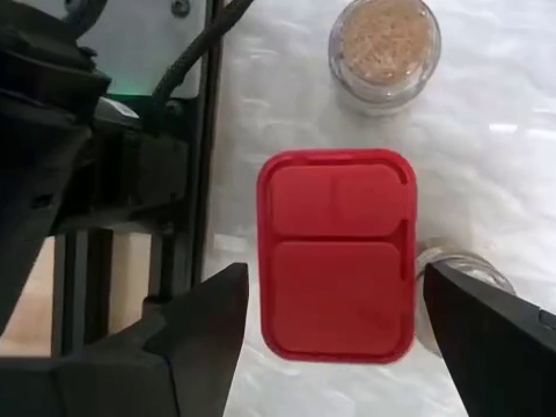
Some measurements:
the black frame rail near [202, 174] distance from viewpoint: 19.8 centimeters.
the red-topped blocky spice jar near [337, 255] vs point [112, 132] nearer: The red-topped blocky spice jar near [337, 255].
depth of point [393, 375]: 19.9 centimeters.
point [275, 134]/point [305, 169] closer to camera: Point [305, 169].
point [489, 298] depth (from camera): 7.6 centimeters.
